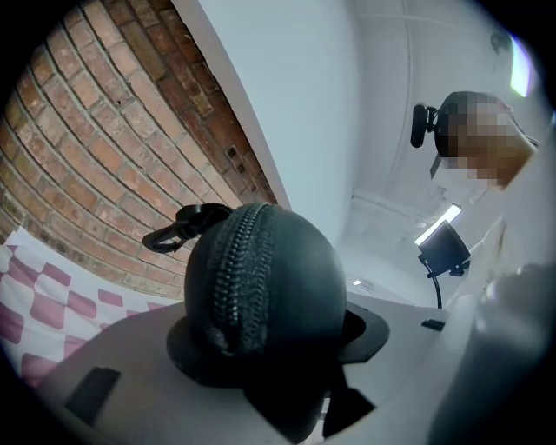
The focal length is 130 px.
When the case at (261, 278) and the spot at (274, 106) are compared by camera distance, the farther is the spot at (274, 106).
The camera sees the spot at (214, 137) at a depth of 365mm.
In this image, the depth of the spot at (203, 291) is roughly 66mm.
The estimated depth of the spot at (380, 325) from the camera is 61mm.
